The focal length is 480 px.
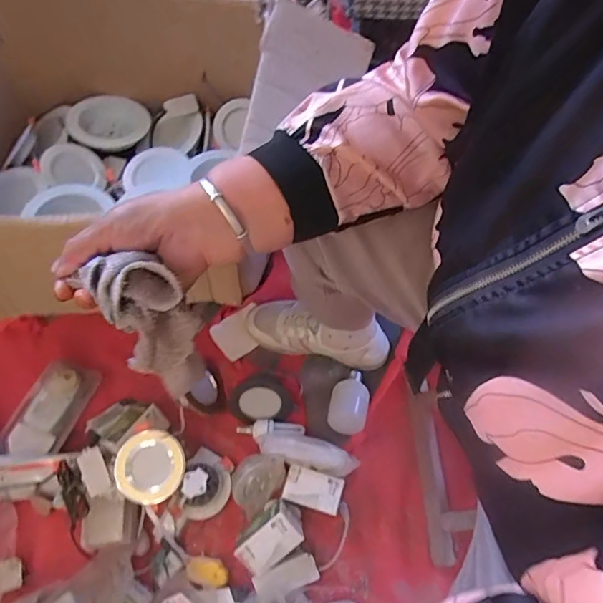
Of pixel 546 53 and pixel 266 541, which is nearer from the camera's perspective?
pixel 546 53

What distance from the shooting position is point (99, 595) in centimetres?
62.6

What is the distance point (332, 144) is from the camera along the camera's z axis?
332 millimetres

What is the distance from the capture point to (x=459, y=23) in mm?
291

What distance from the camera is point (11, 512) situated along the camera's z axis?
2.374ft

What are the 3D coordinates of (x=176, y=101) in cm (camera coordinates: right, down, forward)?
(-21.4, -34.3, 82.3)

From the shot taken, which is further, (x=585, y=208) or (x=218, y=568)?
(x=218, y=568)

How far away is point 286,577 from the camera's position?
660mm

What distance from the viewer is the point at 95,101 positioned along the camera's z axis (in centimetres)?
86.9

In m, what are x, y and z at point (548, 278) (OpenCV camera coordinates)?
(0.113, -0.011, 0.220)

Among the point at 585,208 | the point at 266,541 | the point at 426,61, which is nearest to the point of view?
the point at 585,208

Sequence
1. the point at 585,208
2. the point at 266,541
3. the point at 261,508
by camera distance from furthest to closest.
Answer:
the point at 261,508, the point at 266,541, the point at 585,208

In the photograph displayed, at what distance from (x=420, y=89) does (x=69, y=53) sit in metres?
0.742

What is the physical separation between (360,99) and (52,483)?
27.60 inches

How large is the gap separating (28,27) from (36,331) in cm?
49.8

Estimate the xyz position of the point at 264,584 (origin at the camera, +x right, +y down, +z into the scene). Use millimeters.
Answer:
(-50, 385, 654)

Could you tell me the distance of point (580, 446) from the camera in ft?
0.674

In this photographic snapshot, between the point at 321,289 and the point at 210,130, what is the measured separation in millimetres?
445

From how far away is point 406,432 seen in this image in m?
0.764

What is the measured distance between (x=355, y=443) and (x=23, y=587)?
510 mm

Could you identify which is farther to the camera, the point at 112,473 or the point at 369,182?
the point at 112,473

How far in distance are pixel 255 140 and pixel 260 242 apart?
278 millimetres

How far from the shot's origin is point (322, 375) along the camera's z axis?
2.680 ft
